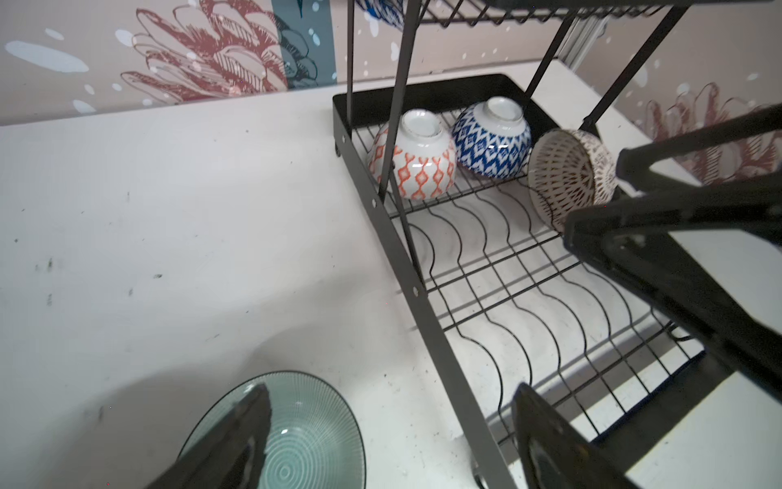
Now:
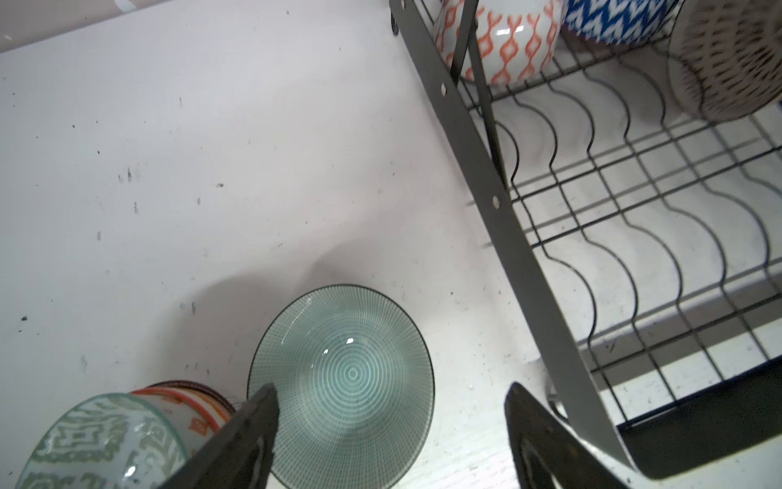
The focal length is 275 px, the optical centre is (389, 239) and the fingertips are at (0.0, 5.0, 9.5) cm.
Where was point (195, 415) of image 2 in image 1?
out of view
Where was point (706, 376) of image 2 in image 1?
[588, 433]
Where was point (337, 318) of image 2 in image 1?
[273, 408]
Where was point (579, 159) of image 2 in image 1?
[478, 256]
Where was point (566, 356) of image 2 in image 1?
[480, 430]
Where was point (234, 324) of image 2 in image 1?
[151, 427]
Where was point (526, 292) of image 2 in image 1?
[443, 368]
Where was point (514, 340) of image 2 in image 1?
[441, 417]
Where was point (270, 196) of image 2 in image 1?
[210, 286]
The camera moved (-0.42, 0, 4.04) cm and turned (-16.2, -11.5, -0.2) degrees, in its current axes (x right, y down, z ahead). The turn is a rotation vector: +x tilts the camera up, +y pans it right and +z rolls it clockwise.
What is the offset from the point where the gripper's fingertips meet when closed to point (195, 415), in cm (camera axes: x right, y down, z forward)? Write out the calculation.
Same point in image 1: out of view, so can't triangulate
Depth by eye ~ 14.2 cm
Right of the camera ~ -10.1 cm
Down from the camera ~ 8.6 cm
From the fingertips = (right, down, depth) - fingertips = (-10.1, 8.6, 14.2) - (0.0, 5.0, 9.5) = (-10.1, 3.6, 4.7) cm
Would closing now pinch that exact spot? no
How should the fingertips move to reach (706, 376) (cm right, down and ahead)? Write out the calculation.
Same point in image 1: (588, 433)
Lens distortion: small
Without the rotation = (588, 433) rotated by (16.2, 11.5, 0.2) degrees = (645, 356)
Parallax in x = 645 - 706 = -61 px
Pixels from centre = 645 - 389 = 256 px
Depth = (focal length * move right - pixels from centre * move ahead) / parallax = (275 * (-0.42) - 256 * 4.04) / (-61) = (-115.5 - 1034.24) / (-61) = -1149.74 / (-61) = 18.8 cm
Right of the camera ~ 21.8 cm
Down from the camera ~ 8.9 cm
From the fingertips = (right, down, depth) - fingertips = (21.8, 8.9, 18.8) - (0.0, 5.0, 9.5) = (21.8, 3.9, 9.3) cm
Would closing now pinch that exact spot? no
